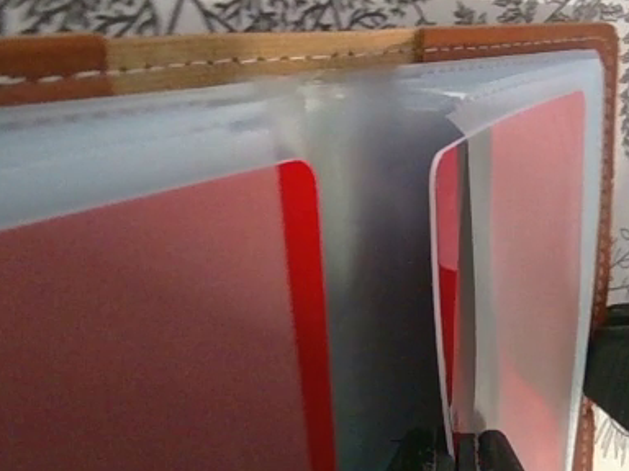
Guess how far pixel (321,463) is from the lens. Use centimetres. 9.7 cm
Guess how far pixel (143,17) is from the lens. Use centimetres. 7.1 cm
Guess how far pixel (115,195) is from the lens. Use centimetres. 7.1 cm
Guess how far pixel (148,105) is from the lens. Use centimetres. 7.1 cm
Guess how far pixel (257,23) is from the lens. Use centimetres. 7.9 cm
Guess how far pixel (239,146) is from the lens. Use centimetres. 7.9 cm
